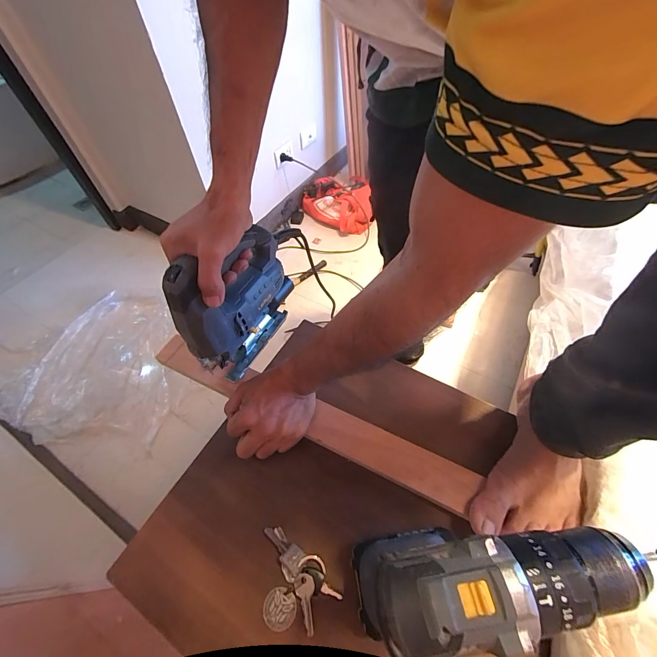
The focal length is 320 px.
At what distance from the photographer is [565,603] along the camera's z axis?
0.171 meters

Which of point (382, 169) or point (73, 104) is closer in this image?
point (382, 169)

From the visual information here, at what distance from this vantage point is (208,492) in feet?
1.312

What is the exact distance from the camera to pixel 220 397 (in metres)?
1.018

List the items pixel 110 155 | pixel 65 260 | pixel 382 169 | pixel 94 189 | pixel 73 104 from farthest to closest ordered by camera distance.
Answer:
pixel 65 260 > pixel 94 189 > pixel 110 155 > pixel 73 104 > pixel 382 169

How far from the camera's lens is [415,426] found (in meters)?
0.442

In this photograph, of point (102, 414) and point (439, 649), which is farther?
point (102, 414)

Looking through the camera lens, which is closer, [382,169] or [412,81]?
[412,81]

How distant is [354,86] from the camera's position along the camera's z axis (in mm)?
1358

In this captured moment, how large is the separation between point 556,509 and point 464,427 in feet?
0.411

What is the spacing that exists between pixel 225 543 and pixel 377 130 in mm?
588

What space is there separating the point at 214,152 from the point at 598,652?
580mm

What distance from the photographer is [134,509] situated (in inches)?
33.08

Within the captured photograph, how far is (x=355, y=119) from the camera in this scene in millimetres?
1483

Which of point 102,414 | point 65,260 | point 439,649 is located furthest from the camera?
point 65,260

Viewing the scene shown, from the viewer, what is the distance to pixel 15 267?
58.25 inches

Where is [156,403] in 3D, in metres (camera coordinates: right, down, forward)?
(-0.546, 0.239, 1.011)

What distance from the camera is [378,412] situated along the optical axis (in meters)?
0.452

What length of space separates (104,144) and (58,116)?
143mm

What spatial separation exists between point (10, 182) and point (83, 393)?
1.738m

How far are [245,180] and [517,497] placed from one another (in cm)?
45.9

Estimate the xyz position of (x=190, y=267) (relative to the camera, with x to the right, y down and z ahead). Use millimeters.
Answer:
(-145, -64, 335)

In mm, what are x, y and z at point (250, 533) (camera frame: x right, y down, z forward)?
(-91, 240, 373)
